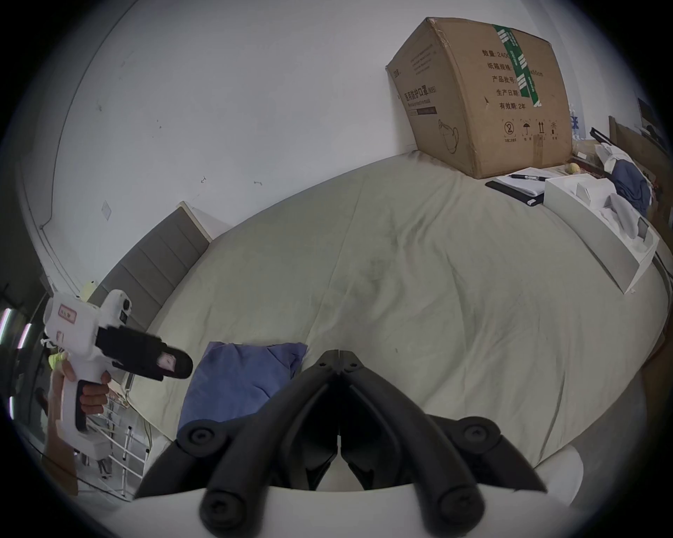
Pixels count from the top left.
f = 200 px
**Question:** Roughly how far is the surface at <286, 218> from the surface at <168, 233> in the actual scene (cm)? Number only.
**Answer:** 85.3

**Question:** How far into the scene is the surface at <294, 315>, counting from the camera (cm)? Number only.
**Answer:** 34.3

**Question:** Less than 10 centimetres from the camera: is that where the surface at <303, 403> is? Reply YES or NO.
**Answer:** YES.

